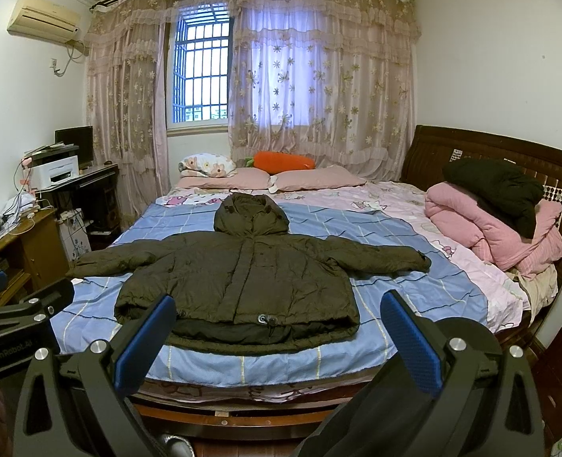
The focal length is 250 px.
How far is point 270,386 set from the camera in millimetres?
464

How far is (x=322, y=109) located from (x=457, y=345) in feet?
6.82

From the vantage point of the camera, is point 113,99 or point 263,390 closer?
point 263,390

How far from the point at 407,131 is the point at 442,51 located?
88.6 centimetres

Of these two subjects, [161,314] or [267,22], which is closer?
[161,314]

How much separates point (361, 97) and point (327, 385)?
209.4 centimetres

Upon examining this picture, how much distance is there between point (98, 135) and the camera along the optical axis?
1.73 metres

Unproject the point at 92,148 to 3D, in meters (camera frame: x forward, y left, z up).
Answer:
(1.761, 1.828, 0.768)

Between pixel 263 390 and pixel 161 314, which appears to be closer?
pixel 161 314

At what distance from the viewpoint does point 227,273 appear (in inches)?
26.54

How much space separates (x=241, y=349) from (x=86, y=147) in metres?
2.35

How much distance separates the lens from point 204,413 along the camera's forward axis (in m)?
0.50

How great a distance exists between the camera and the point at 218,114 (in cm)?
253.8

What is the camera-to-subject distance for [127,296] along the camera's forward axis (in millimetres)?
477

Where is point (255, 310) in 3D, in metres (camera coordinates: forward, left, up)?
(0.520, 0.056, -0.180)

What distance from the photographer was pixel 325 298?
20.87 inches

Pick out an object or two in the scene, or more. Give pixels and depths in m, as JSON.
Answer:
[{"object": "headboard", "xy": [482, 152], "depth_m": 1.147}]

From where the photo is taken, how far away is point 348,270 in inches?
27.95
